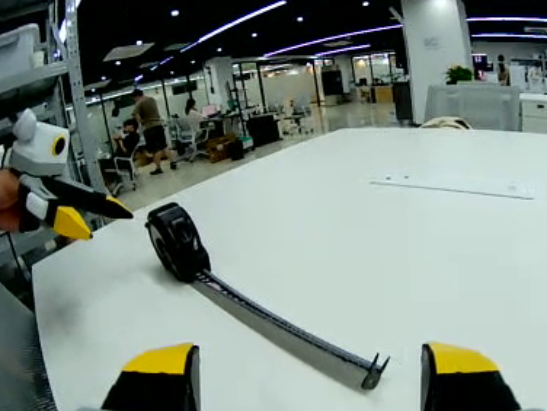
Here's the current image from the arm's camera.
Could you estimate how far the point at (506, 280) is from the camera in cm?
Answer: 22.4 cm
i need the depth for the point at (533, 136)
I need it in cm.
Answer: 67.8 cm
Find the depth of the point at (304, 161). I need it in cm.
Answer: 81.3 cm
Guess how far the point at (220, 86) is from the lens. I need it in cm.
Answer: 561.7 cm
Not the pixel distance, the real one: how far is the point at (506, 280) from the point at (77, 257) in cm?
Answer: 65.3 cm
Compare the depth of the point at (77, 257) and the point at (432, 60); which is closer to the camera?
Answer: the point at (77, 257)
